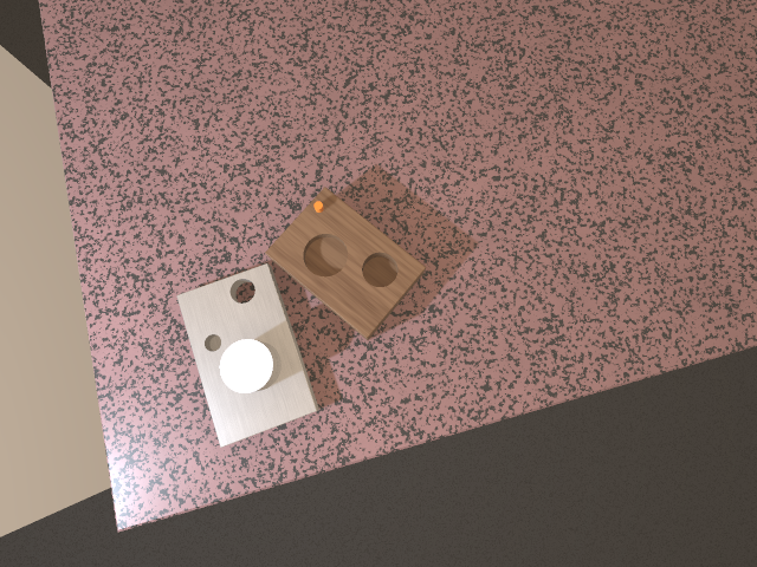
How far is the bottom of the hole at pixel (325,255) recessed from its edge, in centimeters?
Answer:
1 centimetre
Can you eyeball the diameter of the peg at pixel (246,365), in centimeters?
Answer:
4 centimetres
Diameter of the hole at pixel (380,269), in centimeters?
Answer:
3 centimetres
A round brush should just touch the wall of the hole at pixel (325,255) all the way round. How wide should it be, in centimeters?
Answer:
3 centimetres
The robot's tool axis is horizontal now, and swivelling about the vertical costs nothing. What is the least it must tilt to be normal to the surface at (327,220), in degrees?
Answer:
90 degrees
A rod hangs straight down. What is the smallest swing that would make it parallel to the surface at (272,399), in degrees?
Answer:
90 degrees
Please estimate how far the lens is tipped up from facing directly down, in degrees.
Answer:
11 degrees
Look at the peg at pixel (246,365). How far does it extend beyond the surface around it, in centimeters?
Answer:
3 centimetres
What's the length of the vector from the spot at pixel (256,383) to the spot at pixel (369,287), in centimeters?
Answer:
11 centimetres
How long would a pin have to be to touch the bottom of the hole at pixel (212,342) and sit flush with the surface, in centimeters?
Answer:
1 centimetre
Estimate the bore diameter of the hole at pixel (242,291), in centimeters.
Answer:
2 centimetres
